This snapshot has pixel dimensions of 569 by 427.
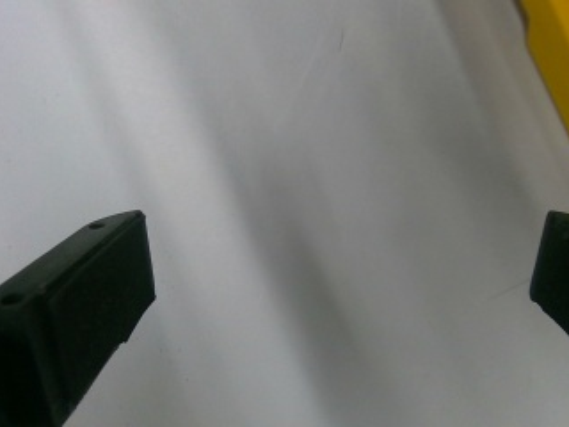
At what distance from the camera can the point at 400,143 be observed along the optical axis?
169mm

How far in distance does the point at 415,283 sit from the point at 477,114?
80 millimetres

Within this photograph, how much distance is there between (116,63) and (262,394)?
16.0 centimetres

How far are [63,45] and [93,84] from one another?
22 mm

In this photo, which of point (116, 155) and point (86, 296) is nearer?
point (86, 296)

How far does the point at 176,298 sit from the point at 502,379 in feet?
0.49

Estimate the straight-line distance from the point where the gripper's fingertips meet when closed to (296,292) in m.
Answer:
0.07

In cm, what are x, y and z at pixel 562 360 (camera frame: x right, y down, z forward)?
(12.6, 6.6, 16.6)

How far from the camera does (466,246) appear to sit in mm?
168

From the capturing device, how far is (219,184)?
17.3 centimetres

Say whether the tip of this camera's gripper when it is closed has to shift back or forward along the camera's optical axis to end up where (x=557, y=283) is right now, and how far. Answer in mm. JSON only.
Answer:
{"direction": "back", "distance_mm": 34}

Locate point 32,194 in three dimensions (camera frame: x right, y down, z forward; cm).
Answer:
(-11.0, -0.8, 17.6)

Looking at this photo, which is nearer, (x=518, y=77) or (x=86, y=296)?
(x=86, y=296)

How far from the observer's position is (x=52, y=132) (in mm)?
175

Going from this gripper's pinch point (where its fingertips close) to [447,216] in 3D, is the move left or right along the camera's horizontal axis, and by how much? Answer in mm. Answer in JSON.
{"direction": "right", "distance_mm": 57}

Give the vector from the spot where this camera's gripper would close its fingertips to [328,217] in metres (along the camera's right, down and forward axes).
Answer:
(0.004, -0.004, 0.060)

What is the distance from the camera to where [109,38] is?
0.17 meters

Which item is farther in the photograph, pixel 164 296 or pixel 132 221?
pixel 164 296

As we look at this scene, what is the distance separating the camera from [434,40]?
0.17m

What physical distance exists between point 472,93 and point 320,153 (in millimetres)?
73

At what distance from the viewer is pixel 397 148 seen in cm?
16.9

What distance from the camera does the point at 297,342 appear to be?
0.17m

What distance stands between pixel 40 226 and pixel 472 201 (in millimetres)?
191

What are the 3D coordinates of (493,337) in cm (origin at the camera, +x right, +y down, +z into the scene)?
(9.4, 5.6, 16.8)

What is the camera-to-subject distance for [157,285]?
174 millimetres
